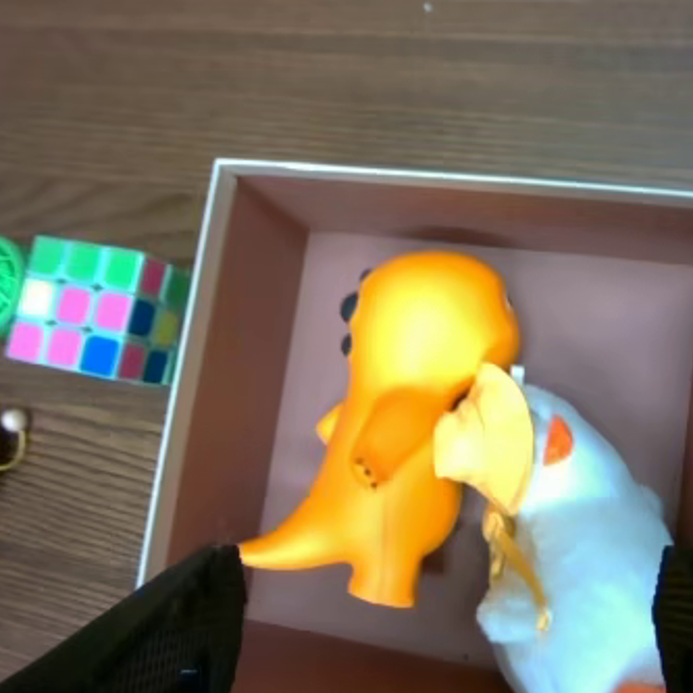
Query: How far left or right of the fingertips is the orange toy @ (371, 523)?
Result: It's 2.5 cm left.
Query: How much more must the gripper move forward for its fingers to be level with the orange toy @ (371, 523)?
Result: 12.5 cm along the approach axis.
Query: In the photo, does the box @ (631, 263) appear to the left of the hand? Write 1 for yes and 0 for no.
Result: 0
Query: If the gripper moves 9 cm in the direction it points, is it still short of the box, or not? Write 1 for yes and 0 for no.
Result: 1
